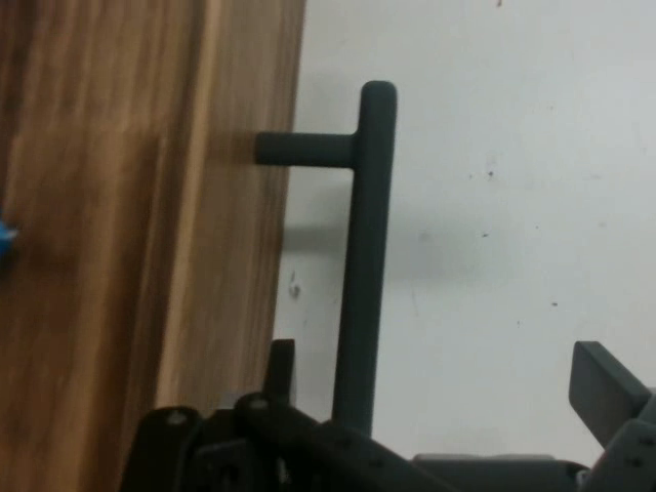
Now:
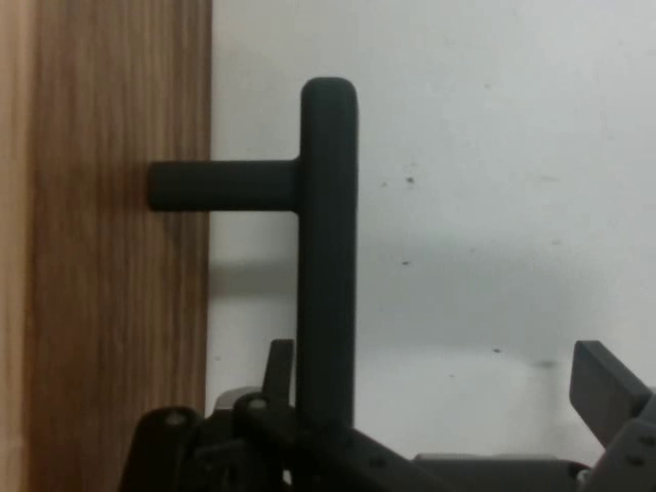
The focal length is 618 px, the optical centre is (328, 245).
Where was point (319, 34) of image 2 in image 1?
[426, 65]
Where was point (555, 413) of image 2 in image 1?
hidden
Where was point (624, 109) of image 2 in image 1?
out of view
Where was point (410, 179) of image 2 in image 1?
[491, 173]
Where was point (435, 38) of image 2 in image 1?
[514, 72]
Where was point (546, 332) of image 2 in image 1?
[593, 292]
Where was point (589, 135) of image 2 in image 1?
[630, 147]
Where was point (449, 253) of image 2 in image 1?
[519, 229]
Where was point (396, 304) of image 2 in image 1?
[475, 266]
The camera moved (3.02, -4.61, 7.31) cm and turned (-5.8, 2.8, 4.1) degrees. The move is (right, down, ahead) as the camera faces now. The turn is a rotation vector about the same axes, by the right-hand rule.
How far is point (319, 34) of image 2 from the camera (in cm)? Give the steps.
Same point in image 1: (426, 65)
Lens distortion: small
With the camera's turn undone = (426, 65) rotated by (5.8, -2.8, -4.1) degrees = (382, -10)
Disparity in x = 382 − 319 = 63 px
Pixels from centre = 382 − 328 = 54 px
Depth = (focal length × move right − pixels from centre × move ahead) / disparity = (618 × 3.02 − 54 × 7.31) / 63 = (1866.36 − 394.74) / 63 = 1471.62 / 63 = 23.4 cm
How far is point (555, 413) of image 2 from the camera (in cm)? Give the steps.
Same point in image 1: hidden, so can't triangulate
Depth by eye ≈ 21.7 cm
